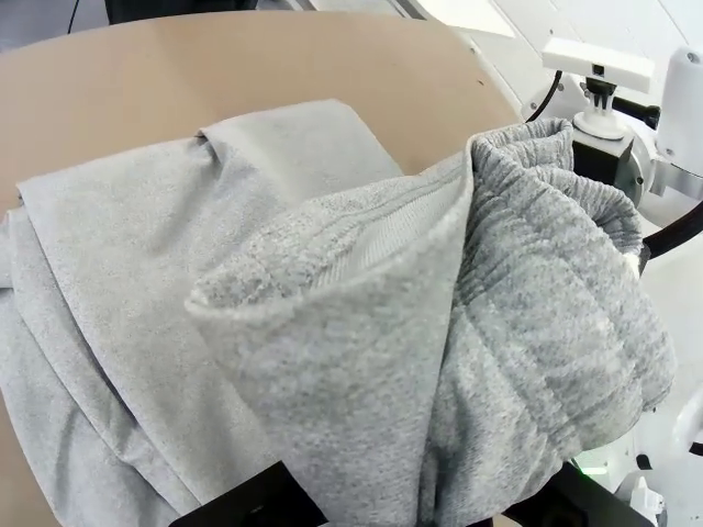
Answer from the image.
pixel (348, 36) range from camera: 39.3 cm
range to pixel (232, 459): 18.6 cm
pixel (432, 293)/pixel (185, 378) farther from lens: pixel (185, 378)
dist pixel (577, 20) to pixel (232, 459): 161.6 cm
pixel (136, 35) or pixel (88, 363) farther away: pixel (136, 35)
